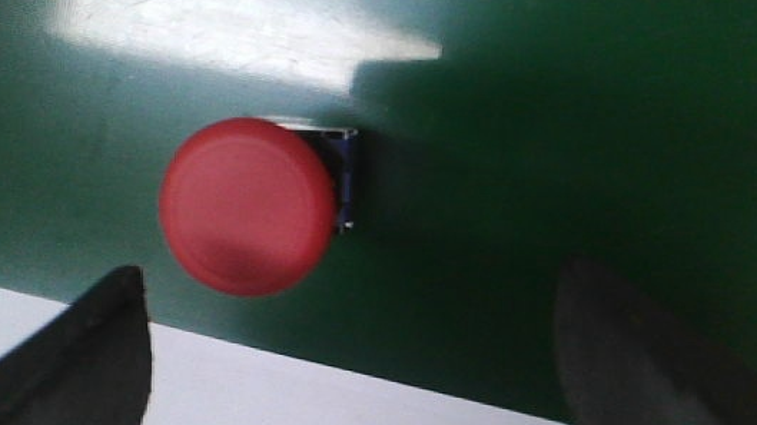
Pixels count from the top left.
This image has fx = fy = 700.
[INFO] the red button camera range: 5.5 inches.
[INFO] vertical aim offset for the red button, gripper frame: 0.3 inches up.
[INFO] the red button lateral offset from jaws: 0.9 inches left.
